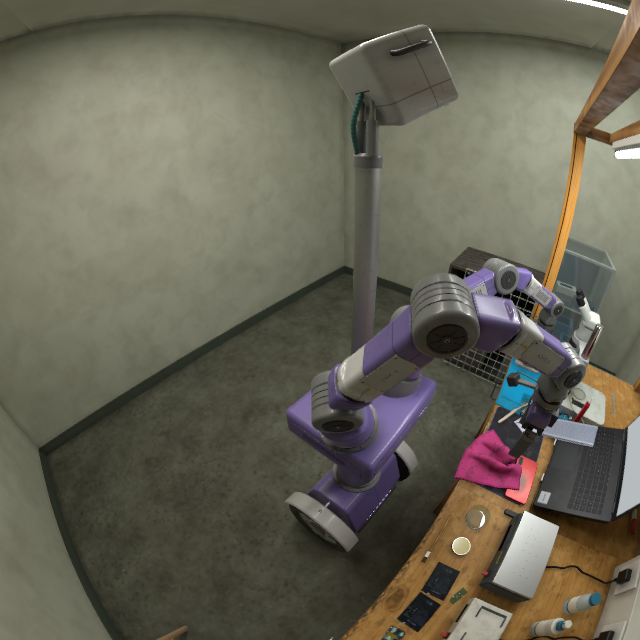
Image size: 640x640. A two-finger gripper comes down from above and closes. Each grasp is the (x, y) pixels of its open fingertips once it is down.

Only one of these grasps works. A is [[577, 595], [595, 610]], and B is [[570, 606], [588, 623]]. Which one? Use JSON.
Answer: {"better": "A", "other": "misses"}

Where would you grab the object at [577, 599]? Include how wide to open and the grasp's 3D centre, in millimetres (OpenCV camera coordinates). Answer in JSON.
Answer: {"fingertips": [[578, 613], [596, 589]], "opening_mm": 78, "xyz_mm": [592, 623, 256]}

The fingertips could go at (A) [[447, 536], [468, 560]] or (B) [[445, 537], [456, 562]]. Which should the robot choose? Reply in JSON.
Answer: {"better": "A", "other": "slips"}

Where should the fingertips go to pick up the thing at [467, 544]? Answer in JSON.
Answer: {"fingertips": [[453, 535], [468, 557]]}

